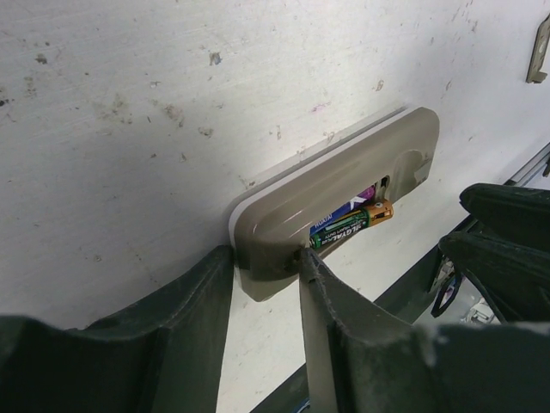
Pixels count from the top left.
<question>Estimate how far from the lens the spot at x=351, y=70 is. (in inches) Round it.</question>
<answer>6 inches.</answer>
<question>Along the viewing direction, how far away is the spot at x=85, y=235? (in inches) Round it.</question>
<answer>4 inches.</answer>
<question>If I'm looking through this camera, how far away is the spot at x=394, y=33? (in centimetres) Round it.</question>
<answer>16 centimetres.</answer>
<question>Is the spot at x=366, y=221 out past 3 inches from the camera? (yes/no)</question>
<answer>Yes.</answer>
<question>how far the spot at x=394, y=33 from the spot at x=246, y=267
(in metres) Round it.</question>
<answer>0.12 metres.</answer>
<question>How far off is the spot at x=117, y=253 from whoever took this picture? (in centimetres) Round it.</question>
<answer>12 centimetres.</answer>
